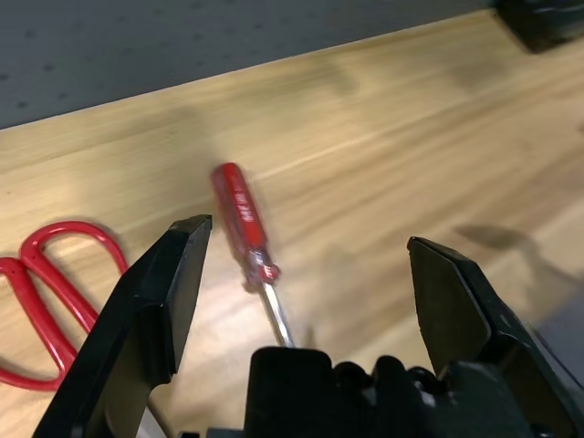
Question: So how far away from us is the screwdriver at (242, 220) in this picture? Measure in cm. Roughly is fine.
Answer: about 23 cm

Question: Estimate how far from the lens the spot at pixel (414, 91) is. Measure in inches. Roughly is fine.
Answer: about 12 in

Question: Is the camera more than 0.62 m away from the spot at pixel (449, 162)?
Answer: no

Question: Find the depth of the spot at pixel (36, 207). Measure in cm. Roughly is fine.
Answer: about 23 cm

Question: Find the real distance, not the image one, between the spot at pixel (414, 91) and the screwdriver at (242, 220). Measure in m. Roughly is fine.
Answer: about 0.19 m

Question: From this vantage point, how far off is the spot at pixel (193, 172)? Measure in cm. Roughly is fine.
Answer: about 26 cm

